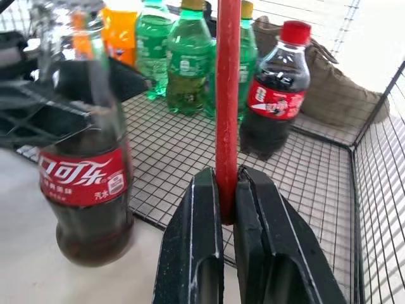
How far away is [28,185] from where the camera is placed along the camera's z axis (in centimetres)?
23.9

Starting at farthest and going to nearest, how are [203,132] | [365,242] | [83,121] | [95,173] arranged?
[203,132] > [365,242] > [95,173] > [83,121]

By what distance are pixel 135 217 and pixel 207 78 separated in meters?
0.209

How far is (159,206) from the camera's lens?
0.772 feet

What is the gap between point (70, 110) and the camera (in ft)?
0.326

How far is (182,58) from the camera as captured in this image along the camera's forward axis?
0.316 m

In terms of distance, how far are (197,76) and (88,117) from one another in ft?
0.811

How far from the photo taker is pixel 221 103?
3.09 inches

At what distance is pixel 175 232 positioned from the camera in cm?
6.4

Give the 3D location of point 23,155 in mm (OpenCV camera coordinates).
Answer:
(-191, 4, 266)

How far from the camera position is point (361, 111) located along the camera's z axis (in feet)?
1.222

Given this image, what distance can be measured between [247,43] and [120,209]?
23.9 centimetres

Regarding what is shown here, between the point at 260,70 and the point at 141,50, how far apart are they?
18.1 centimetres

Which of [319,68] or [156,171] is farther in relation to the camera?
[319,68]

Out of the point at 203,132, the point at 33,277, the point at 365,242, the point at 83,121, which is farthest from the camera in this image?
the point at 203,132

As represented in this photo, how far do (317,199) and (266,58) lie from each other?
0.162 metres

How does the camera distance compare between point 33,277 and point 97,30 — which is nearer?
point 97,30

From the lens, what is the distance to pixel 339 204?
27.0cm

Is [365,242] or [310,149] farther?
[310,149]

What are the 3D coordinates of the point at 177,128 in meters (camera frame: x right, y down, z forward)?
(-0.031, -0.032, 0.345)

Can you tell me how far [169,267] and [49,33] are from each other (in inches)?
4.55

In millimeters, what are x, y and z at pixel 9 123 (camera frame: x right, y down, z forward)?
(-77, -11, 99)

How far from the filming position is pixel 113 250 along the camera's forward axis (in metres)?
0.181
